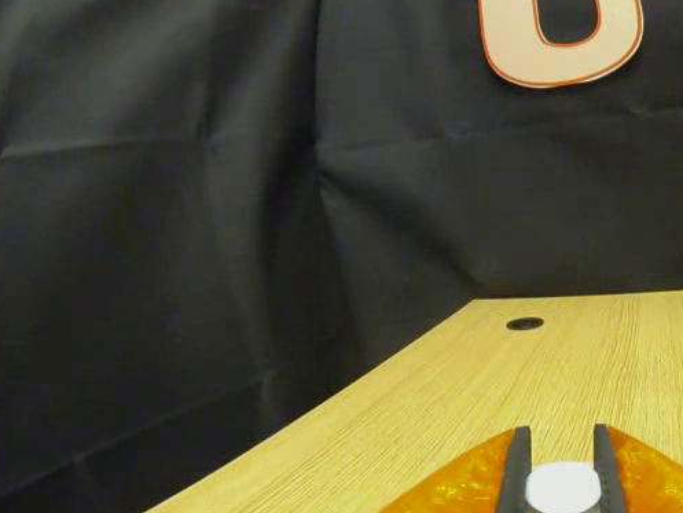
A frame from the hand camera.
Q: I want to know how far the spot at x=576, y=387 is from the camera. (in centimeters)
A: ~37.2 centimeters
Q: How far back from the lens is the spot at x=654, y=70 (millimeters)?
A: ~466 millimeters
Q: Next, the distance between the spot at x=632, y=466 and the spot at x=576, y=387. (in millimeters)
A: ~328 millimeters
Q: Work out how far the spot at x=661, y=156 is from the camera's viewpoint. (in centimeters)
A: ~49.7 centimeters
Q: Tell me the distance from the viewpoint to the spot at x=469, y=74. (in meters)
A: ~0.661 meters
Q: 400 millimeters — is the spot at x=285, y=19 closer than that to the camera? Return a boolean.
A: false
